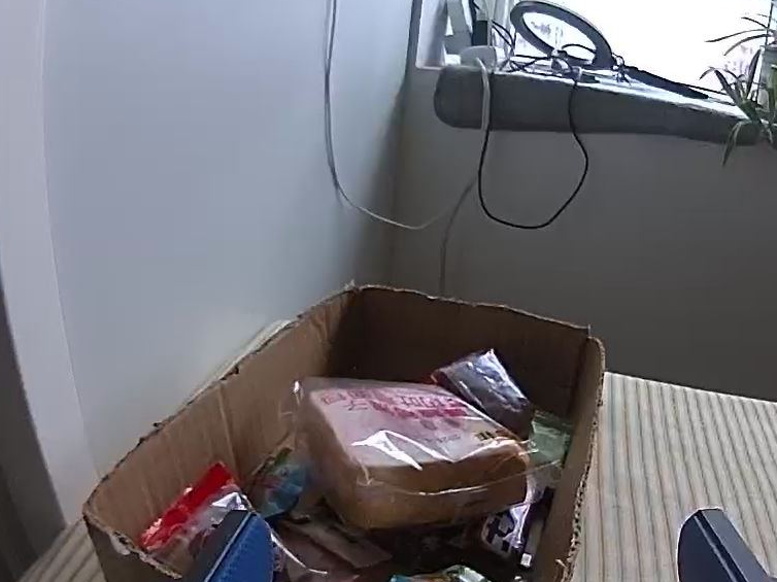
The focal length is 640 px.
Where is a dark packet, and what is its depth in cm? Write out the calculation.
Location: (483, 385)
Opposite edges: (455, 361), (534, 413)
Span in the image = √((534 − 455)² + (413 − 361)²) = 95 px
Actual span ≈ 5.4 cm
Distance from the camera = focal length × actual span / span in the image = 640 × 5.4 / 95 = 36.4 cm
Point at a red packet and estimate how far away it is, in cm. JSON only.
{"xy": [183, 512], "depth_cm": 23.9}
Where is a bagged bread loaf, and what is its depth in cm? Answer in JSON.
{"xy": [411, 452], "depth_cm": 25.9}
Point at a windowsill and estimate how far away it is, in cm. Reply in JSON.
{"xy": [695, 117], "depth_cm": 73.2}
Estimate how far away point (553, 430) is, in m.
0.35
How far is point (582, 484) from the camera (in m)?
0.25
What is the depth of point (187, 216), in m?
0.36
